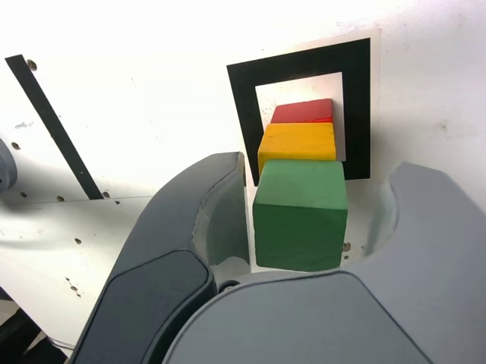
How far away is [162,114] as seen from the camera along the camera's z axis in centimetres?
24.9

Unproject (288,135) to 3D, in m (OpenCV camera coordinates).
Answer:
(0.027, -0.027, 0.167)

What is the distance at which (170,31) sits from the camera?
0.691 ft

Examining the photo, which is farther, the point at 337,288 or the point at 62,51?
the point at 62,51

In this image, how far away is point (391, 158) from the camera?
0.747 feet

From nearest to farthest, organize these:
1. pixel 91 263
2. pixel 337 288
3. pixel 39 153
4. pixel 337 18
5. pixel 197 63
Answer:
pixel 337 288 → pixel 337 18 → pixel 197 63 → pixel 39 153 → pixel 91 263

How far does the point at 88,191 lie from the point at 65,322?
33.5 centimetres

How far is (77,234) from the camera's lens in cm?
36.7

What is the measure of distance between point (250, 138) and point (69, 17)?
0.165 metres

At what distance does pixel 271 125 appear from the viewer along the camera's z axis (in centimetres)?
18.2

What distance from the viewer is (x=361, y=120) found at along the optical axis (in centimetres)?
21.7

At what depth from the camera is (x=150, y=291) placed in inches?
2.61

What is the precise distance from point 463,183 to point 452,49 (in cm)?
10.3

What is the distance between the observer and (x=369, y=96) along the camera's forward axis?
20.7cm

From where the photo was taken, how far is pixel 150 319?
2.39 inches

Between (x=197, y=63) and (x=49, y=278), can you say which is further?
(x=49, y=278)

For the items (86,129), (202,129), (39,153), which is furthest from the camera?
(39,153)

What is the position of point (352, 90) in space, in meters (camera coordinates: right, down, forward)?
(0.079, -0.064, 0.207)

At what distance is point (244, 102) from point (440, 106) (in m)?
0.137

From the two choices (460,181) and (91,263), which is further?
(91,263)

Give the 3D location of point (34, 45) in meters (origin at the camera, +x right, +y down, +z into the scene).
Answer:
(-0.168, -0.111, 0.239)

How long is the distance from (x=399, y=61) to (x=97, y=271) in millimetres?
417
